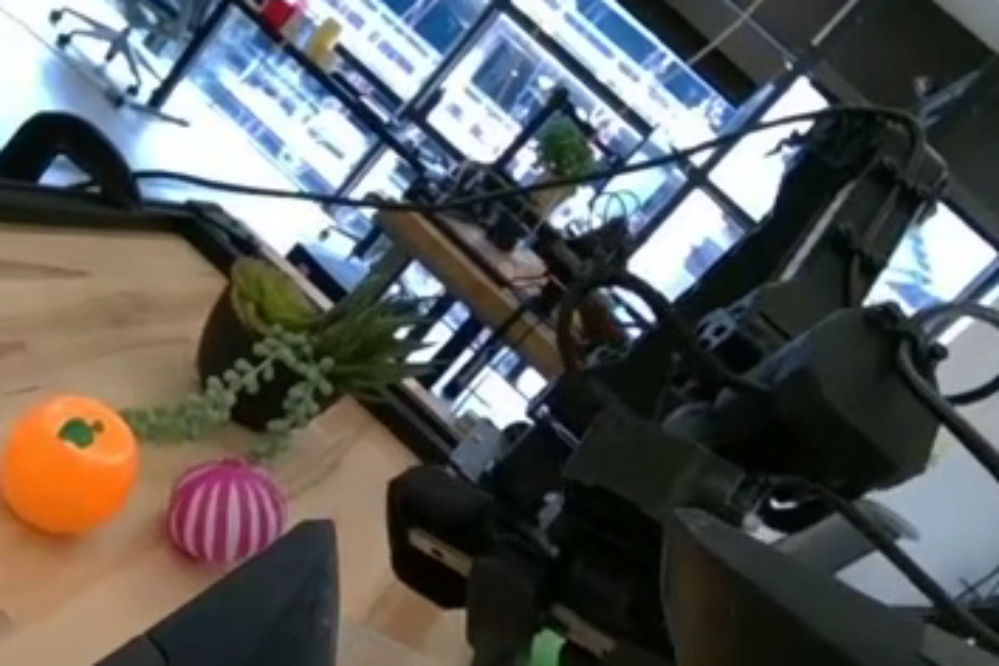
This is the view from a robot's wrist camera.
Which direction, right or left, must x grow across the image so that the toy orange seen at (69, 469) gets a larger x than the striped ball?
Left.
If the striped ball and the toy orange seen at (69, 469) were accidentally swapped, on which side of the striped ball would the toy orange seen at (69, 469) then be, right or left?
Right.
